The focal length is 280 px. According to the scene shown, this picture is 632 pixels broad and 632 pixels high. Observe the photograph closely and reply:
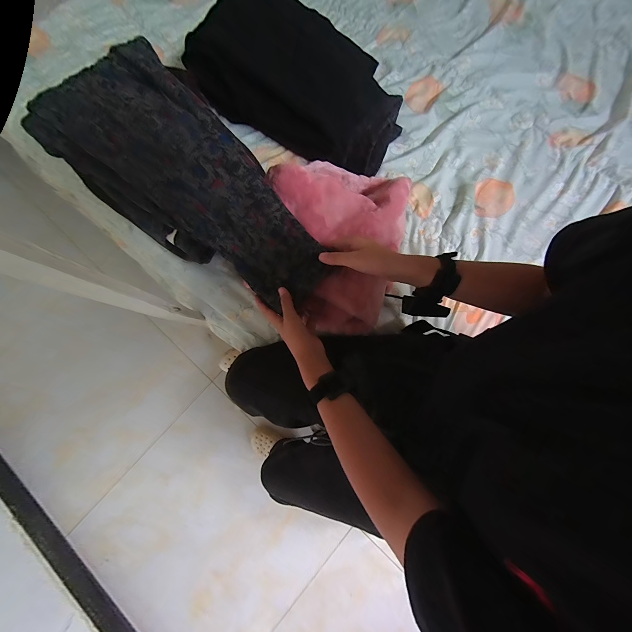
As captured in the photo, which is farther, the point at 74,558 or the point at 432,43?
the point at 74,558

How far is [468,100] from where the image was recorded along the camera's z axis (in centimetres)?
67.4

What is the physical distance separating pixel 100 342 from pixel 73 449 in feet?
1.443

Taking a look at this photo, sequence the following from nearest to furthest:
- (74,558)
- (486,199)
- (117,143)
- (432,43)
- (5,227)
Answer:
(117,143) < (486,199) < (432,43) < (74,558) < (5,227)

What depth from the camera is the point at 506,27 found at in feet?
2.320

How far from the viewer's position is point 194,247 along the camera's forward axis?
510 mm

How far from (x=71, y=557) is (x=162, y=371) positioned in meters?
0.698

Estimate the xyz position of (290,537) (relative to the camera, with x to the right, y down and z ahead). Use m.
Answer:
(-0.096, 0.846, 1.049)

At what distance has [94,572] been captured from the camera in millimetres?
1001

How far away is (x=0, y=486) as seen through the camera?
1045mm

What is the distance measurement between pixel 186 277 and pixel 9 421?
47.82 inches

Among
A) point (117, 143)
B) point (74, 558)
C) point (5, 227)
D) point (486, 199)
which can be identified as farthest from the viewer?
point (5, 227)

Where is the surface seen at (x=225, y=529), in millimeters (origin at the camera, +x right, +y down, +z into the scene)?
(-347, 816, 1052)

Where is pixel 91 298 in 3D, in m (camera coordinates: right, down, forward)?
(-0.973, -0.078, 1.191)

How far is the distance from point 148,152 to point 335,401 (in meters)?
0.466

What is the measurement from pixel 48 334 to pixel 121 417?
0.454 meters

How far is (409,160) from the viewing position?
63.0 cm

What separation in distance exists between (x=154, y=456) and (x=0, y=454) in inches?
24.43

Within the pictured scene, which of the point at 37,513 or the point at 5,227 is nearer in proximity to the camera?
the point at 37,513

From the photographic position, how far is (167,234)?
0.507 metres

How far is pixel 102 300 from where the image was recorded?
3.938 feet

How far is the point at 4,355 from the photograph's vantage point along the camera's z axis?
1.108 metres

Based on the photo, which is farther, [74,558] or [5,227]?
[5,227]
